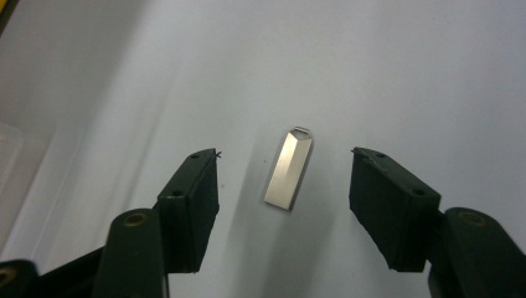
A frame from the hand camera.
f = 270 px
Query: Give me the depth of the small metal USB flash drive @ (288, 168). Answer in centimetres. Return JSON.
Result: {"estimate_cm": 12.7}
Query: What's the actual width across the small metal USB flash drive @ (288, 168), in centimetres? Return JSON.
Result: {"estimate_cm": 1.3}
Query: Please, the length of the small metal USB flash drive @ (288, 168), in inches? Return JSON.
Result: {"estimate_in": 1.5}
